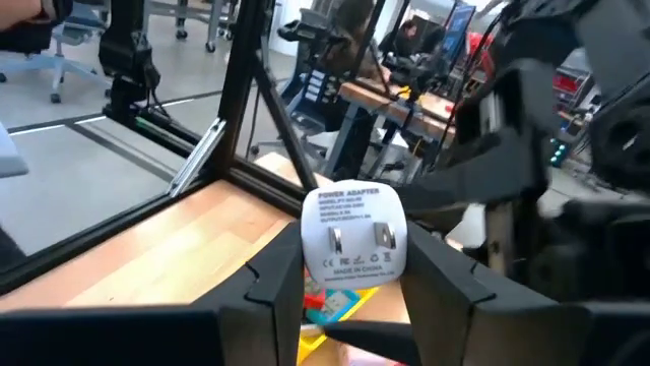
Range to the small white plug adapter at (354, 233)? approx. 0.094 m
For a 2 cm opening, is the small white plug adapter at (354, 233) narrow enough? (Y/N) N
